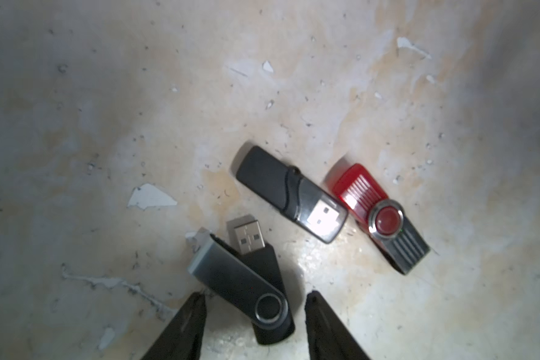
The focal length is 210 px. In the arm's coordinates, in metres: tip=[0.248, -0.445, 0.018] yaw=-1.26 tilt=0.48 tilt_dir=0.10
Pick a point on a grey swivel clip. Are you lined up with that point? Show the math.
Grey swivel clip: pixel (238, 276)
Where the gripper would land: (260, 300)
Offset right in the picture: about -0.010 m
Offset up in the picture: about 0.014 m
Picture right, in the arm's axes = (cos(yaw), sin(yaw)) = (cos(-1.26), sin(-1.26)) = (0.306, -0.952)
Picture up, in the arm's axes = (-sin(yaw), cos(yaw)) = (0.952, 0.306)
Move = offset right * picture right + offset up * picture up = -0.010 * (0.306, -0.952) + 0.014 * (0.952, 0.306) = (0.010, 0.014) m
New position = tip + move = (0.248, -0.445) + (0.010, 0.014) = (0.258, -0.431) m
Distance to move = sqrt(0.010^2 + 0.014^2) = 0.017 m
Lined up (within 0.02 m)? 0.017 < 0.02, so yes
